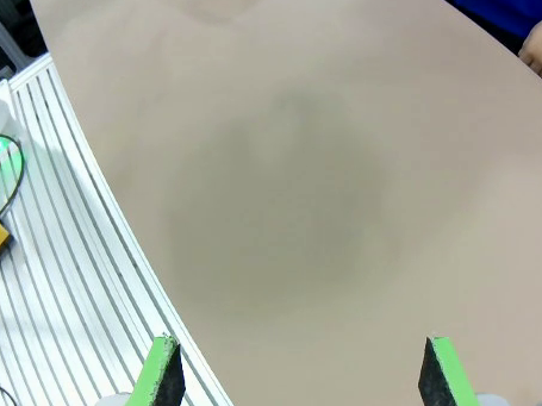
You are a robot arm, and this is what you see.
From the camera's viewpoint, the farther of pixel (x=323, y=250) and pixel (x=335, y=108) is pixel (x=335, y=108).
Between pixel (x=26, y=100) and pixel (x=231, y=220), the greater distance from the camera belongs to pixel (x=26, y=100).
The difference in camera distance, pixel (x=433, y=145) minus pixel (x=441, y=297), is 8.1cm.
Judging by eye, pixel (x=398, y=239) is 46.6cm from the camera.
The estimated distance from pixel (x=26, y=100) to pixel (x=433, y=145) is 87.2cm.
The vector from pixel (x=323, y=250) to pixel (x=335, y=108) has a length of 19.7cm.
